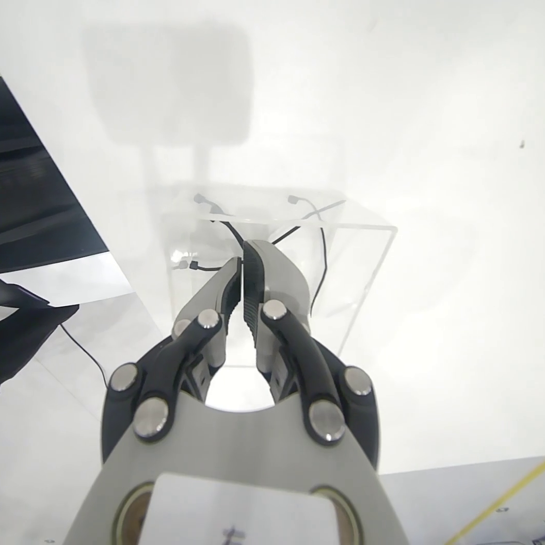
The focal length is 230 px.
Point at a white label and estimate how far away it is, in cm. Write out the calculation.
Position in the image: (190, 510)
Opposite edges: (148, 509), (334, 509)
Size in the image = 334 − 148 = 186 px
Physical size ≈ 3.4 cm
Distance from the camera = focal length × physical size / size in the image = 230 × 3.4 / 186 = 4.2 cm
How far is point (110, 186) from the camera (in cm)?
12.2
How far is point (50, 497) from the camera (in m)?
1.976
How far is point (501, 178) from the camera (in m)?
0.125
